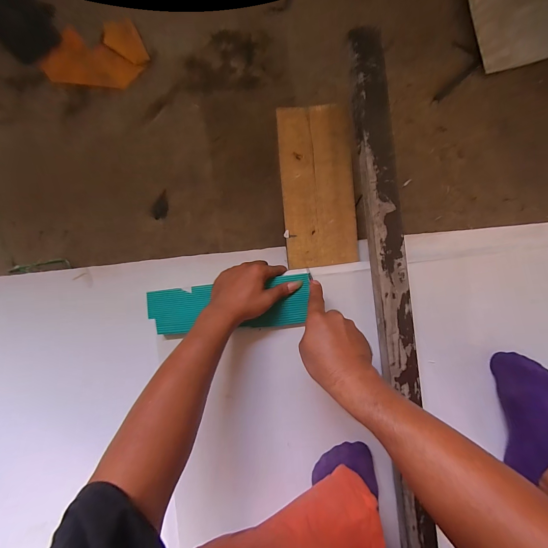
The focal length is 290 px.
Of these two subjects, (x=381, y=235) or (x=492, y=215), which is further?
(x=492, y=215)

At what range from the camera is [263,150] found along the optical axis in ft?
1.956

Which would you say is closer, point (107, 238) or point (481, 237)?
point (481, 237)

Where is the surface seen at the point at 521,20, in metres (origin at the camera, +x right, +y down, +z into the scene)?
(0.477, -0.488, 0.551)

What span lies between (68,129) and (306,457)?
0.792 metres

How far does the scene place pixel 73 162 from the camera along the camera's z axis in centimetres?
59.1

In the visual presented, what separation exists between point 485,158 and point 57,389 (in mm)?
1031

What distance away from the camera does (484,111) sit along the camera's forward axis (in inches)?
22.65

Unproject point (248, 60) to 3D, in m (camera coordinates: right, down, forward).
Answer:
(-0.053, -0.444, 0.595)

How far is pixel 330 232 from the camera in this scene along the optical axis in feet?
1.668

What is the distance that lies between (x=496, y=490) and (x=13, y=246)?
86.2cm

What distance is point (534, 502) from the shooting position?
23.9cm

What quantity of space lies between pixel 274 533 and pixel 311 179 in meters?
0.477

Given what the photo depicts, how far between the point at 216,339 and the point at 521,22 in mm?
815

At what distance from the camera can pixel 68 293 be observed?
1.857ft

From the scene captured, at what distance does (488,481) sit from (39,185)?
840 mm

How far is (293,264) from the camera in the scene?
511 mm

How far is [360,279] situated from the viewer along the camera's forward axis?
1.640 feet

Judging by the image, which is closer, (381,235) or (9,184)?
(381,235)

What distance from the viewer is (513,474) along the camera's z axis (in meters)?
0.257

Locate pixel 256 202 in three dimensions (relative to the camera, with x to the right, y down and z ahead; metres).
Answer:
(-0.038, -0.150, 0.598)
